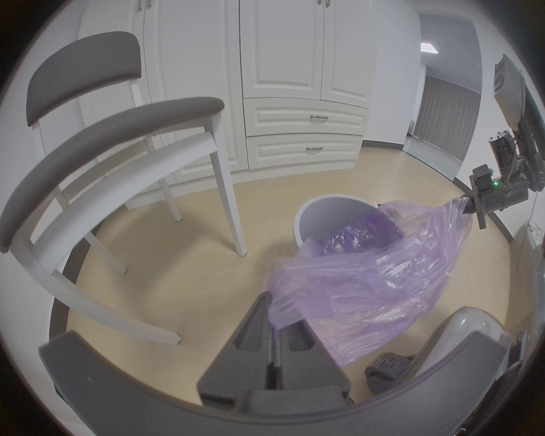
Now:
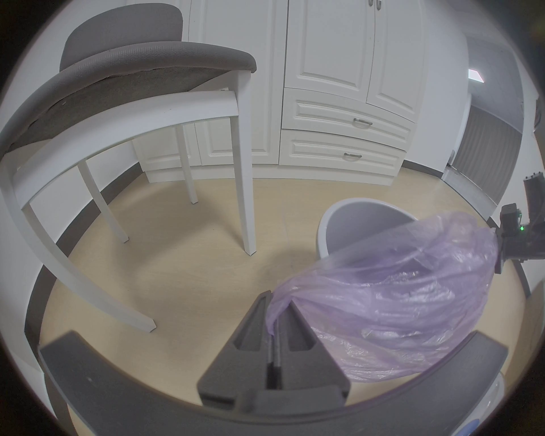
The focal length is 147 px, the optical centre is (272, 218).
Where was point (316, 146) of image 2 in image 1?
[280, 147]
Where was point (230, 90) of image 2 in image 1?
[206, 131]
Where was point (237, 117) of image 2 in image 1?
[216, 153]
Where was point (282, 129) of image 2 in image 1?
[247, 137]
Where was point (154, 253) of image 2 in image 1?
[157, 275]
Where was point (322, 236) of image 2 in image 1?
[297, 231]
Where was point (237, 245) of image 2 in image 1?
[229, 250]
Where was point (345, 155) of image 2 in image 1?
[307, 150]
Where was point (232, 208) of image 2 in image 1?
[216, 218]
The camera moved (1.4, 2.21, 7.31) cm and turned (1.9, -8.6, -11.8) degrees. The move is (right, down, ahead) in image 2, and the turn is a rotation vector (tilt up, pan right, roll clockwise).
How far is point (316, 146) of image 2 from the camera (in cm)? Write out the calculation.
In image 1: (280, 147)
Lens distortion: too large to triangulate
Estimated depth ≈ 66.9 cm
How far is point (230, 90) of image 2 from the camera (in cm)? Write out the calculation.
In image 1: (206, 131)
Lens distortion: too large to triangulate
Estimated depth ≈ 16.5 cm
